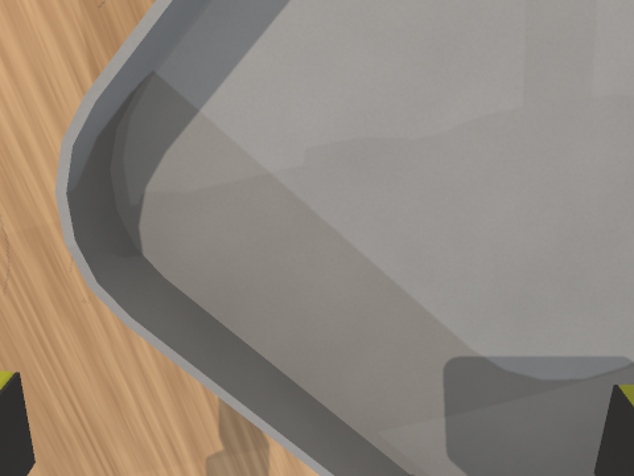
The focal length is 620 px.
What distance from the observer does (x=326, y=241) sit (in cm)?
17.3

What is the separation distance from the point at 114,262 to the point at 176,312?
21mm

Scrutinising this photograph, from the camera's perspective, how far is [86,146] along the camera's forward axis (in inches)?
5.89

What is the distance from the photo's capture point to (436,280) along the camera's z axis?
0.574 feet

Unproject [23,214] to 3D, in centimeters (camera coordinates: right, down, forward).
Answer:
(-8.4, -0.7, 18.0)

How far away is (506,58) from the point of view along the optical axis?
0.509 ft

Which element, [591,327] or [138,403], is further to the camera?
[138,403]

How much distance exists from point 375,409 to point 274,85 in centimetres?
10.0

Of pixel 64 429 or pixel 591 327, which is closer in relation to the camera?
pixel 591 327

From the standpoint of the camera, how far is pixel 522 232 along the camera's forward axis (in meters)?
0.169

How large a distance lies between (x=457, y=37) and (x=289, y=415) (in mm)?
109

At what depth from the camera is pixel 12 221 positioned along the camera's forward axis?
181mm

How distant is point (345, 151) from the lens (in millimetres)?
165

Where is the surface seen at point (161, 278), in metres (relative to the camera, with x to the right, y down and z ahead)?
(-0.044, 0.011, 0.178)

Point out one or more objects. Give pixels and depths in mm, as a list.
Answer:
- tray [432, 221]: 170 mm

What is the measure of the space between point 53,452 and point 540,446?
155 millimetres

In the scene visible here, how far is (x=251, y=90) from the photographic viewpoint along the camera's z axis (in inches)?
6.37
